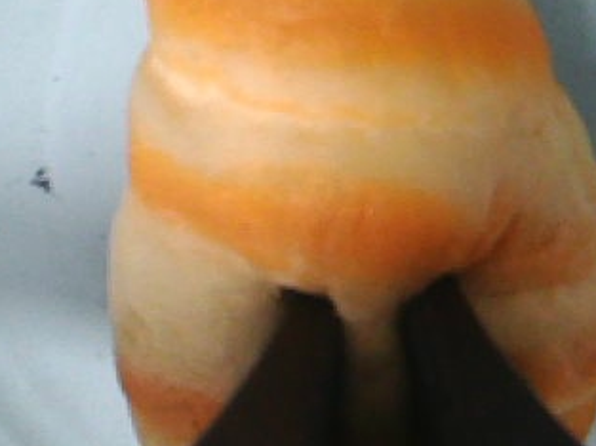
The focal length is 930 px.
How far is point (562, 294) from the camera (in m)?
0.12
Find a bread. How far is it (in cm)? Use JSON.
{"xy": [357, 130], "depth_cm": 10.5}
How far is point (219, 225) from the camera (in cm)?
10.8
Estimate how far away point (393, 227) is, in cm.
10.3
